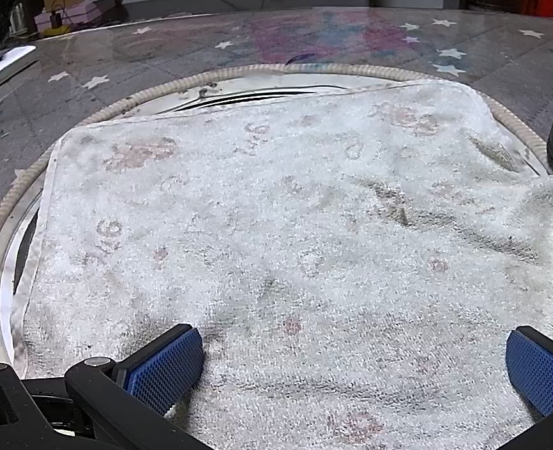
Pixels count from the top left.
Of the white towel located at (306, 234) and the spot at (536, 91), the camera is farther from the spot at (536, 91).
The depth of the spot at (64, 277) is 19 centimeters.
From the lens, the spot at (46, 215) is about 23 centimeters away.
As the crow flies, the white towel located at (306, 234) to the spot at (536, 91) is 21 centimeters.
By my estimate, the spot at (492, 373) is 13 centimeters from the camera.
Measured in 3D, the distance from the spot at (46, 215) to the spot at (513, 7) is 215 centimeters.
Given the spot at (246, 100) and the spot at (513, 7), the farther one from the lens is the spot at (513, 7).
